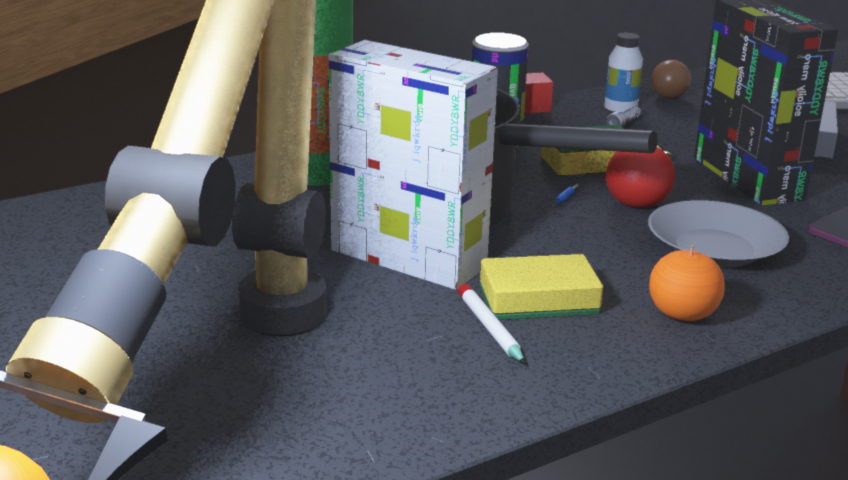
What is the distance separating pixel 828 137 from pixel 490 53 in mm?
440

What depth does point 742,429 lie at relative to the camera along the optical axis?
2278 mm

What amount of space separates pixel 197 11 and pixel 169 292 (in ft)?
13.746

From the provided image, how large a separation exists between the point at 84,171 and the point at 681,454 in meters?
2.073

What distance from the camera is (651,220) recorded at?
1173mm

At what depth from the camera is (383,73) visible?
102.7 centimetres

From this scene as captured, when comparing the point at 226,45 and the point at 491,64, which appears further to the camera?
the point at 491,64

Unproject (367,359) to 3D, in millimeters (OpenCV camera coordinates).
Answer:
(-49, 103, 959)

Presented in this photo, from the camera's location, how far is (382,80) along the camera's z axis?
1030 millimetres

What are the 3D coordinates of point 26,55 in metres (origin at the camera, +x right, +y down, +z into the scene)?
(-1.478, -0.686, 4.133)

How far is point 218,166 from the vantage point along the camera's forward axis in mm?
725

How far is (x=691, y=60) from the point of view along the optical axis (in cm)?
463.0

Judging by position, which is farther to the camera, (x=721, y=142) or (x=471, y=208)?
(x=721, y=142)

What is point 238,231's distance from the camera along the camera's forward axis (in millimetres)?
959

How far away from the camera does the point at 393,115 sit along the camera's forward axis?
1038 millimetres

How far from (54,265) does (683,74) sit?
914 millimetres
